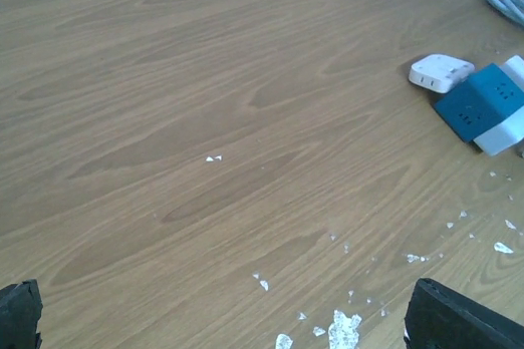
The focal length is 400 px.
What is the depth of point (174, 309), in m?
0.307
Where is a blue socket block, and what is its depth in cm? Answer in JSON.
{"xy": [488, 96], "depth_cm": 42.3}
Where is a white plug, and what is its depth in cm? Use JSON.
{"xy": [437, 73], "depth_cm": 46.2}
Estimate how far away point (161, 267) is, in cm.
31.9
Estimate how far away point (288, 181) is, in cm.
38.4
